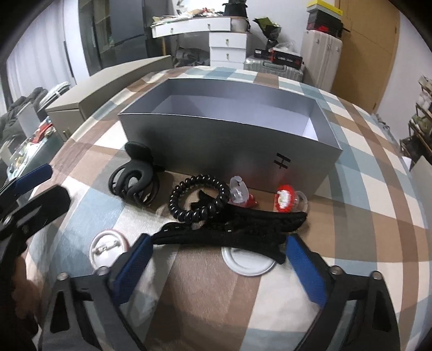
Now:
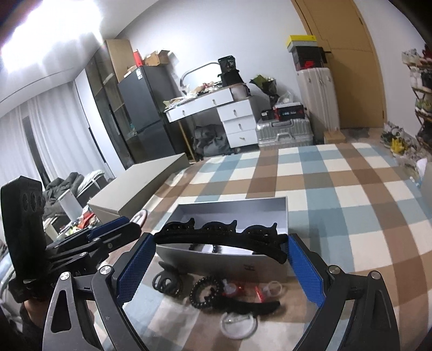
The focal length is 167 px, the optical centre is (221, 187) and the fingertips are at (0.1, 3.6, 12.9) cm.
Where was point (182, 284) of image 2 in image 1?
[158, 185]
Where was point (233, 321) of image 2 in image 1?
[242, 251]
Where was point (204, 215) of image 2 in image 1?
[198, 98]
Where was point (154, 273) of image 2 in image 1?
[114, 167]
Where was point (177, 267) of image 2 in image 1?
[152, 151]
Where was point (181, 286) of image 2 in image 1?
[156, 188]
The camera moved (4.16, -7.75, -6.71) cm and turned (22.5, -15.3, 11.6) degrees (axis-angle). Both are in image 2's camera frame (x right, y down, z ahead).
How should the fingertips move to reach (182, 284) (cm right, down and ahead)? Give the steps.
Match in image 1: (158, 185)
Lens distortion: too large to triangulate
Depth ≈ 19.7 cm
Right of the camera ≈ -5.3 cm
Down from the camera ≈ 13.4 cm
From the fingertips = (right, down, depth) - fingertips = (-5.3, 13.4, 19.7) - (0.1, 3.6, 12.9) = (-5.4, 9.8, 6.8) cm
If I closed now, would that point be between the fingertips? no
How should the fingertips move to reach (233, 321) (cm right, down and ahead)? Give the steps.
Match in image 1: (242, 251)
Lens distortion: noticeable, but triangulation still works here
Corrected for the turn = (242, 251) rotated by (-22.5, 15.3, -11.6) degrees = (331, 344)
Parallax in x = 331 - 233 = 98 px
Pixels from centre = 331 - 221 = 110 px
Depth = (focal length * move right - pixels from centre * move ahead) / parallax = (167 * 4.16 - 110 * (-6.71)) / 98 = (694.72 - (-738.1)) / 98 = 1432.82 / 98 = 14.6 cm
Right of the camera ≈ 1.4 cm
Down from the camera ≈ 15.5 cm
From the fingertips = (right, down, depth) - fingertips = (1.4, 15.5, 14.6) - (0.1, 3.6, 12.9) = (1.3, 11.9, 1.7) cm
If I closed now, would that point be between the fingertips? no
